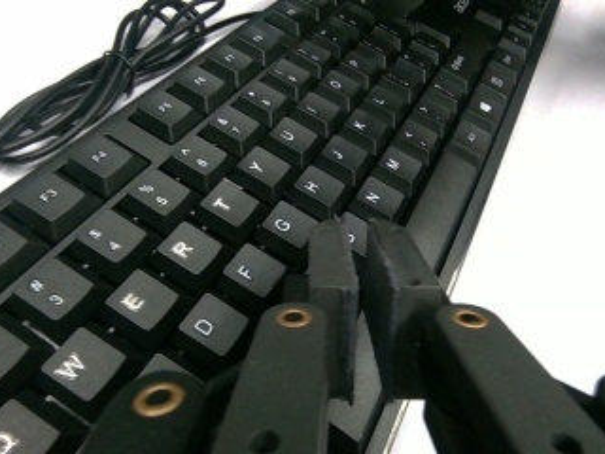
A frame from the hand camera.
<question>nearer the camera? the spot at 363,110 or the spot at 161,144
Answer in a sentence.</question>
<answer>Of the spot at 363,110 and the spot at 161,144, the lower depth value goes to the spot at 161,144.</answer>
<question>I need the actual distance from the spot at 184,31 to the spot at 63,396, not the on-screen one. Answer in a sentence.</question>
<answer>In the real scene, the spot at 184,31 and the spot at 63,396 are separated by 15.1 cm, point to point.</answer>
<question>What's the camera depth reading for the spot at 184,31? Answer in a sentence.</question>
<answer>The spot at 184,31 has a depth from the camera of 18.0 cm.</answer>
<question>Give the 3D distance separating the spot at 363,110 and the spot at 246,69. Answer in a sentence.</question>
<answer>Measured point to point, the spot at 363,110 and the spot at 246,69 are 4.9 cm apart.</answer>
